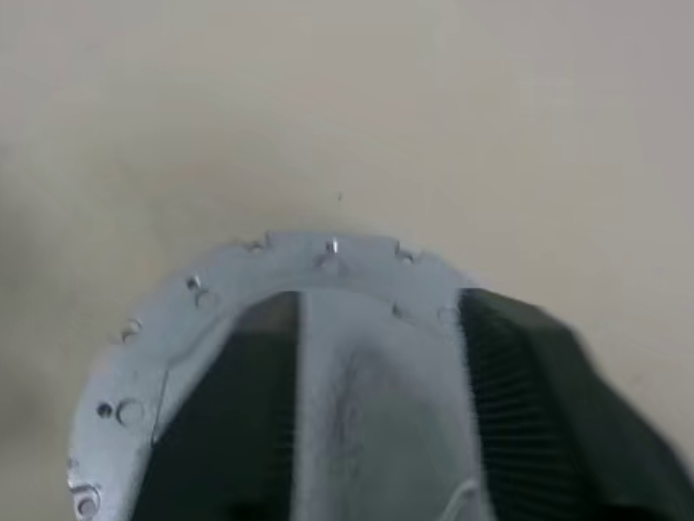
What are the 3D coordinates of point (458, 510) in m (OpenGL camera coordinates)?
(0.017, -0.038, -0.100)

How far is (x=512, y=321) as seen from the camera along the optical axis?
0.271 feet

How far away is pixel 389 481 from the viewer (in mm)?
102

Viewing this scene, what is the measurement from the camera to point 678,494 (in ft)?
0.21

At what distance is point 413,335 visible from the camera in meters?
0.12

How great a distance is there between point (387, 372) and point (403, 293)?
0.02 meters

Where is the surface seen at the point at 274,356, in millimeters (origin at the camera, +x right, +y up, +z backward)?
(-9, -11, -75)

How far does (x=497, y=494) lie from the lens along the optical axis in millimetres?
81

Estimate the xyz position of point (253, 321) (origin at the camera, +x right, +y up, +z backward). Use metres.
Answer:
(-0.012, -0.008, -0.084)

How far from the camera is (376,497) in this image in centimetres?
10.1

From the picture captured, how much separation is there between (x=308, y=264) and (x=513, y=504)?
0.06 metres

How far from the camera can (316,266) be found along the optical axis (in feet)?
0.41

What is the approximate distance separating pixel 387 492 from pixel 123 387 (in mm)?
48

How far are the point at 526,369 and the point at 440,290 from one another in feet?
0.16

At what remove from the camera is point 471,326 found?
0.09m

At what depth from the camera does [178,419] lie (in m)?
0.07
